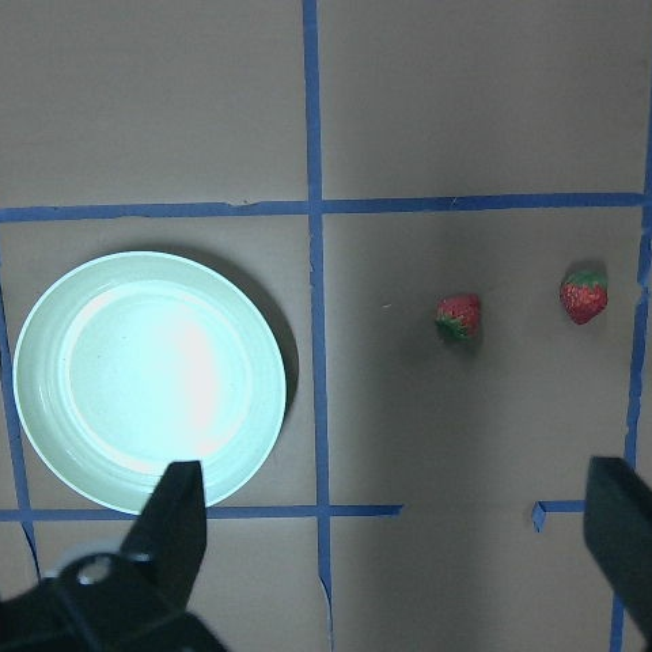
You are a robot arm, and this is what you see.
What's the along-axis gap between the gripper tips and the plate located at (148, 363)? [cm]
30.5
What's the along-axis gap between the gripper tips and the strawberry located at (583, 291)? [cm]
28.7
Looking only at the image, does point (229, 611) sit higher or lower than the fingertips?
lower
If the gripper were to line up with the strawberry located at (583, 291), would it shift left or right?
right
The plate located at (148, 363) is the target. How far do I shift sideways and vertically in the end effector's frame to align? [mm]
left by 166, then down by 55
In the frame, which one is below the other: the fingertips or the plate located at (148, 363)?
the fingertips
